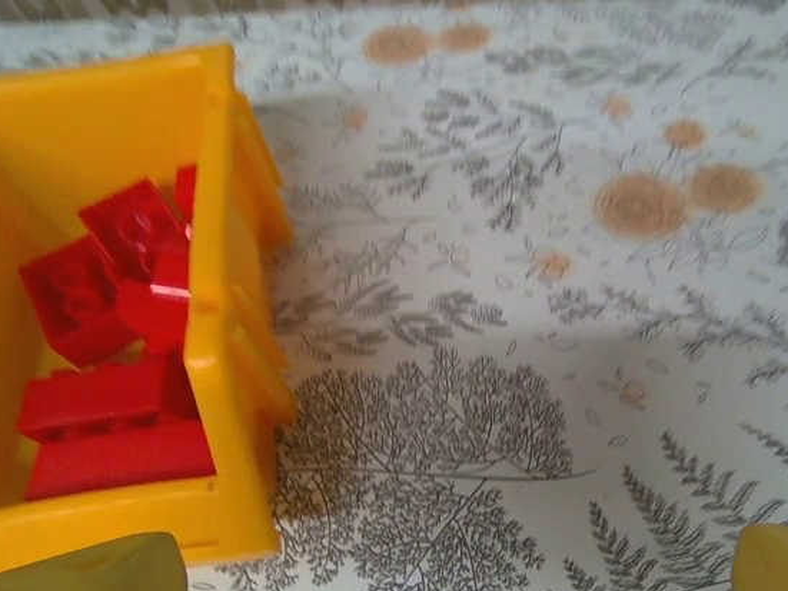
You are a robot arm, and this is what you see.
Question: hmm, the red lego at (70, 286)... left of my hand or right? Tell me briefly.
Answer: From what I can see, left.

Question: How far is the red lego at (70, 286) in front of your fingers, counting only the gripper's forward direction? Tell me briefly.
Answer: About 14.3 centimetres.

